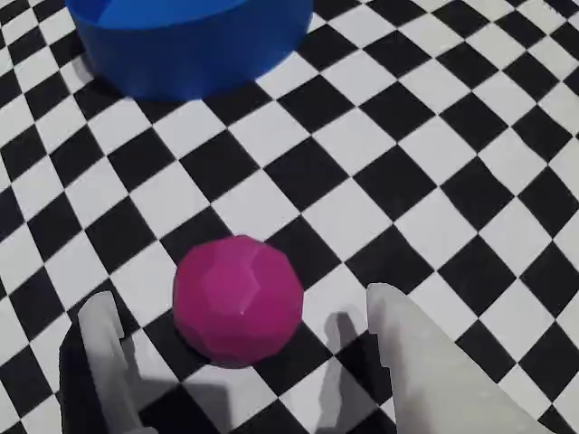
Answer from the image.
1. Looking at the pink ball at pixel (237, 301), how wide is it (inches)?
About 1.3 in
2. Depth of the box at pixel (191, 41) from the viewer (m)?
About 0.141 m
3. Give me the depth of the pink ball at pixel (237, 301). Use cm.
About 10.8 cm
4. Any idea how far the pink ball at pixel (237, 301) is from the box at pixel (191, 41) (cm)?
About 8.3 cm
